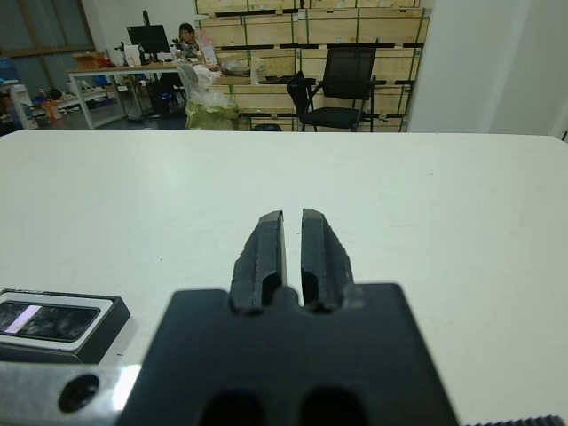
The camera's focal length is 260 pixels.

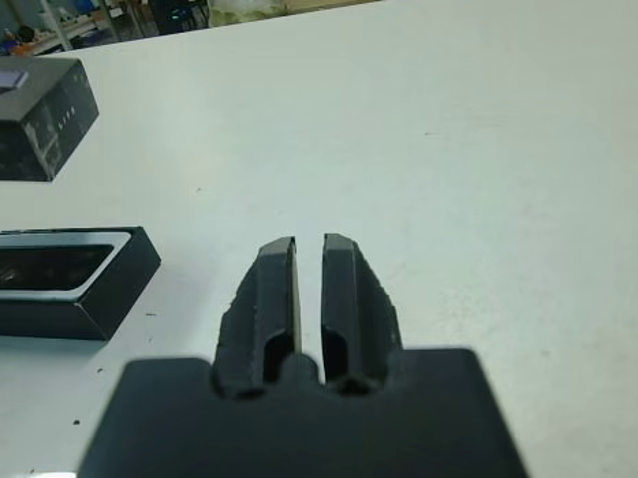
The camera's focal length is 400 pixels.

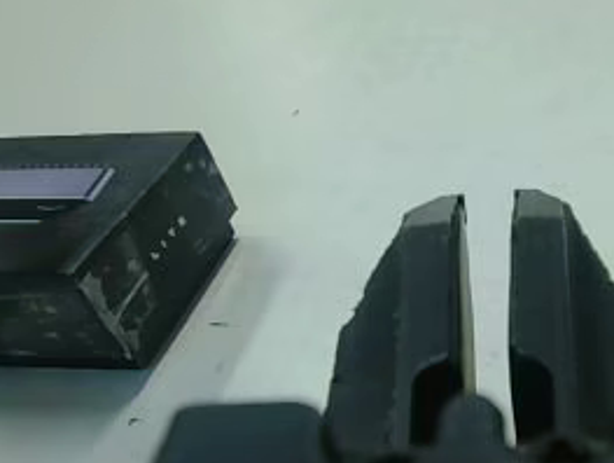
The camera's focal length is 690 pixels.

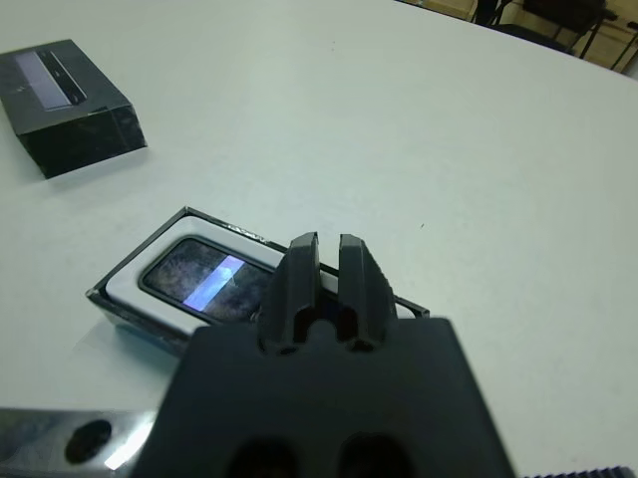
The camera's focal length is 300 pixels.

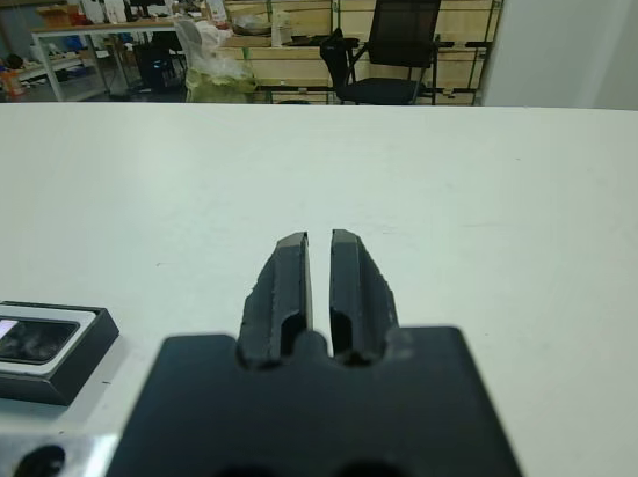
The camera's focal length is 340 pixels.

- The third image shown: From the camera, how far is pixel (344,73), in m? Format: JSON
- {"value_m": 0.27}
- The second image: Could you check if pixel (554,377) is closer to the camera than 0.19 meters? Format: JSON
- {"value": true}
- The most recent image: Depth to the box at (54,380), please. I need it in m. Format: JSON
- {"value_m": 0.16}
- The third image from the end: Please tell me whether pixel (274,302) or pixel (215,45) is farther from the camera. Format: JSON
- {"value": "pixel (215,45)"}
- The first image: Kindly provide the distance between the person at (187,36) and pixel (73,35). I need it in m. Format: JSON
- {"value_m": 1.94}
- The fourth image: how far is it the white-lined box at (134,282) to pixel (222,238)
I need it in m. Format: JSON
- {"value_m": 0.03}
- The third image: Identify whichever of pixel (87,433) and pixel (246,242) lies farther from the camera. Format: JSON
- {"value": "pixel (246,242)"}
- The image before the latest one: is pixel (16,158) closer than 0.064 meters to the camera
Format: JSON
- {"value": false}
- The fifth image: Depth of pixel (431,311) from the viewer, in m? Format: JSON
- {"value_m": 0.22}
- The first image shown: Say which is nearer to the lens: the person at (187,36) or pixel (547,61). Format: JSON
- {"value": "pixel (547,61)"}
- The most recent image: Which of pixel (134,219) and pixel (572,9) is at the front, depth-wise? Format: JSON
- {"value": "pixel (134,219)"}
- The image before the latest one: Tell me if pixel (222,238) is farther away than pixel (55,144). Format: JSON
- {"value": false}
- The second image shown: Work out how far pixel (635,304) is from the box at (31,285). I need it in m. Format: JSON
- {"value_m": 0.22}
